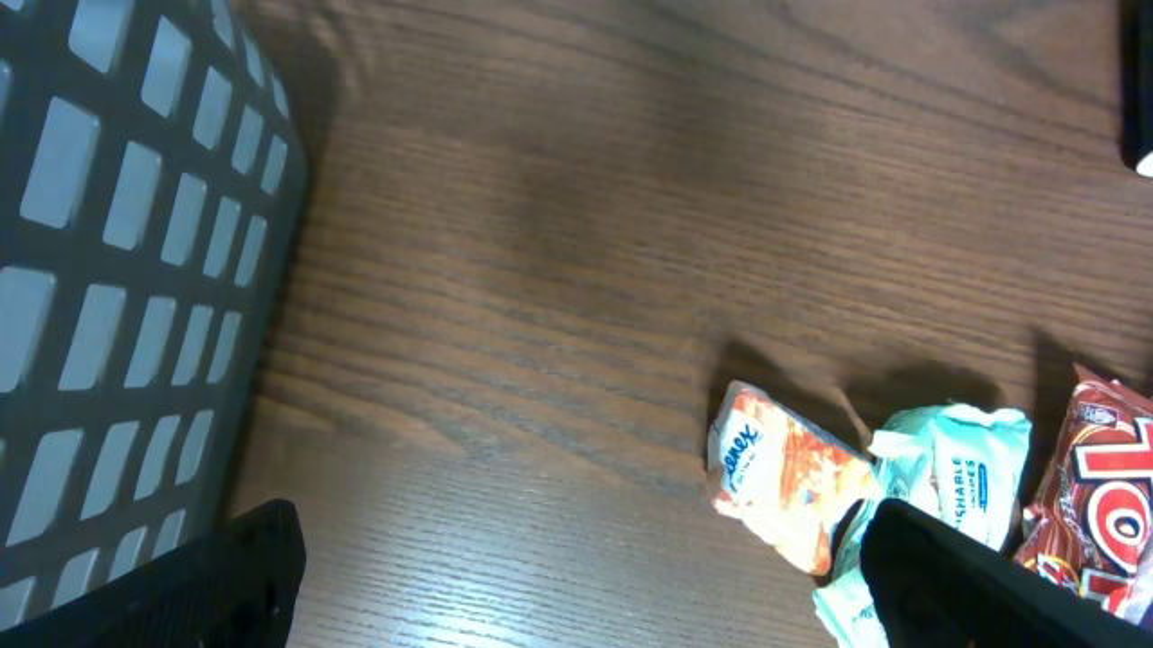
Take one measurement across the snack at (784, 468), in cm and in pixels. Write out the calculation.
Actual span ≈ 4.7 cm
Endpoints: (748, 524), (813, 425)
Span in pixels = sqrt((813 - 748)^2 + (524 - 425)^2) = 118 px
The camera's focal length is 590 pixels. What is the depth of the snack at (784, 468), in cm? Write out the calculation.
Distance from the camera = focal length * actual span / span in pixels = 590 * 4.7 / 118 = 23.5 cm
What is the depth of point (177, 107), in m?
0.16
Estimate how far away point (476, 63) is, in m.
0.28
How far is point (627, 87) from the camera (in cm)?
27.8
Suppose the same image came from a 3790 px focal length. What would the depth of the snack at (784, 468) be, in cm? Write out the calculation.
Distance from the camera = focal length * actual span / span in pixels = 3790 * 4.7 / 118 = 151.0 cm
